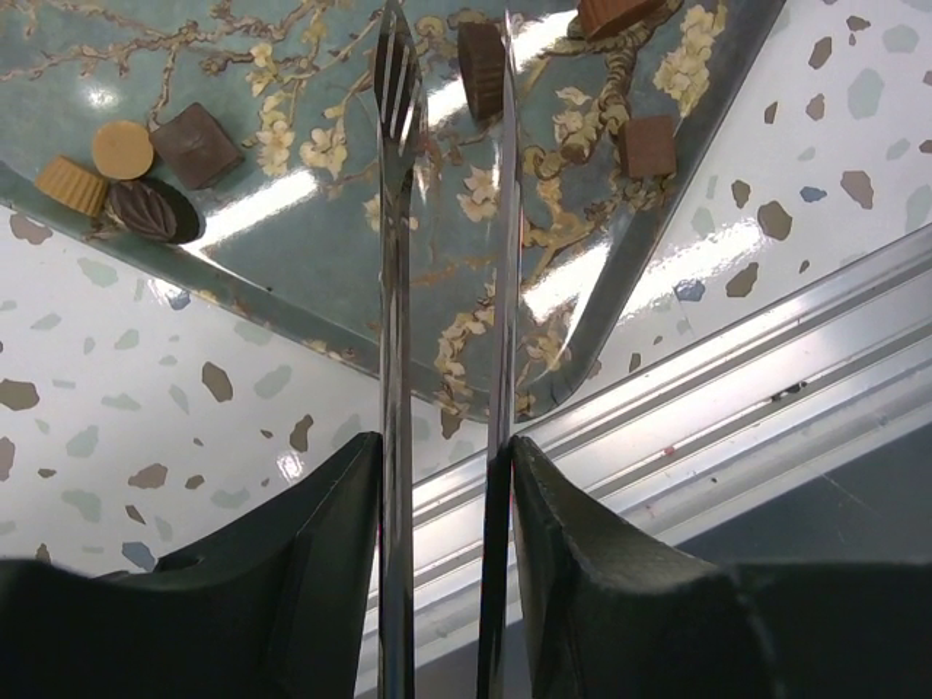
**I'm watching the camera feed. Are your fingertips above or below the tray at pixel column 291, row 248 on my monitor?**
In the image, the fingertips are below the tray at pixel column 291, row 248.

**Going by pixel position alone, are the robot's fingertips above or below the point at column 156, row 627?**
The robot's fingertips appear above the point at column 156, row 627 in the picture.

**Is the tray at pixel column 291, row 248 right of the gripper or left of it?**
Left for the tray at pixel column 291, row 248.

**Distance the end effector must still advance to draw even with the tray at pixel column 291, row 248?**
I'd say 126 millimeters.

